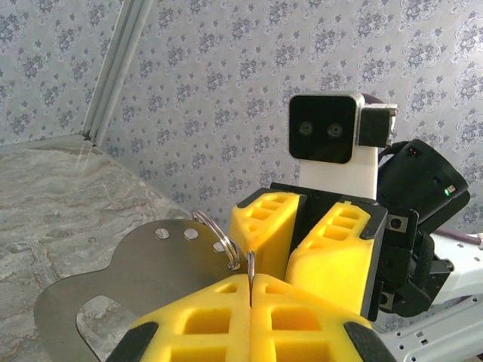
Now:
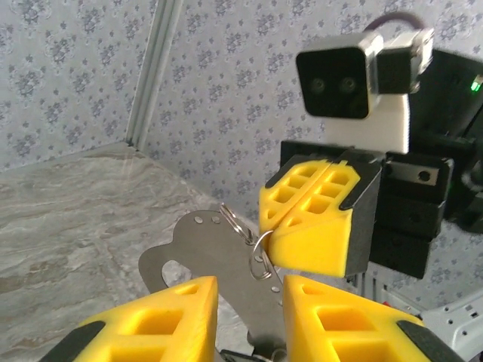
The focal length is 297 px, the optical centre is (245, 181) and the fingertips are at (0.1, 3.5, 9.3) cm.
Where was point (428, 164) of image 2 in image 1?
[397, 213]
